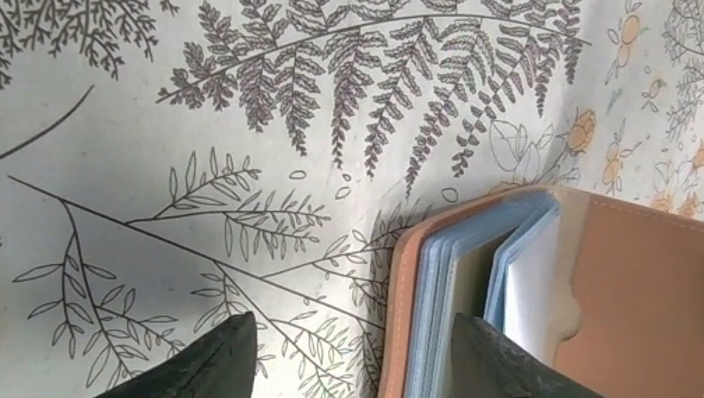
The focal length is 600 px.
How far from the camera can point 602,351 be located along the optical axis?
0.213 m

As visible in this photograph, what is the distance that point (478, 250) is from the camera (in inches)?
7.47

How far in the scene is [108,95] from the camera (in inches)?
4.70

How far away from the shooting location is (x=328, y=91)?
0.153m

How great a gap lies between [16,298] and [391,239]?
10.3 centimetres

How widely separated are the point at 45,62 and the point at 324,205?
0.076 m

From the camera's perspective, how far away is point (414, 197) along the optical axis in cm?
18.6

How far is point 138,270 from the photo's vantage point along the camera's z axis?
134 millimetres

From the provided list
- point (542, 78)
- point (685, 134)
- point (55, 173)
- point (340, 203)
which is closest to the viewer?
point (55, 173)

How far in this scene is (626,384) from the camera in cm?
20.8

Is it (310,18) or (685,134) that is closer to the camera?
(310,18)

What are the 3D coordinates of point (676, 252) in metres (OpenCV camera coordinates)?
(0.109, 0.018, 0.197)

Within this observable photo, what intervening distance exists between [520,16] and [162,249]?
0.131 m

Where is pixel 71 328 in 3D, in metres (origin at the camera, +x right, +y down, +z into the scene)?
(-0.060, 0.028, 0.127)

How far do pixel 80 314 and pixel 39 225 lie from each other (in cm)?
2.2

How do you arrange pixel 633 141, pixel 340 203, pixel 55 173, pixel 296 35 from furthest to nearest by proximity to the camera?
pixel 633 141
pixel 340 203
pixel 296 35
pixel 55 173

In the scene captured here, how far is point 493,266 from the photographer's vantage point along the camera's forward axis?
190mm

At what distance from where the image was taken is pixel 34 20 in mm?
108

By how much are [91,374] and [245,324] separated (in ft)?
0.123

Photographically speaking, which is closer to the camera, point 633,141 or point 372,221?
point 372,221

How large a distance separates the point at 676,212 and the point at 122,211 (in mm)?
312

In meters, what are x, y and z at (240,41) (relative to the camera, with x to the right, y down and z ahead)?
(-0.024, -0.034, 0.134)
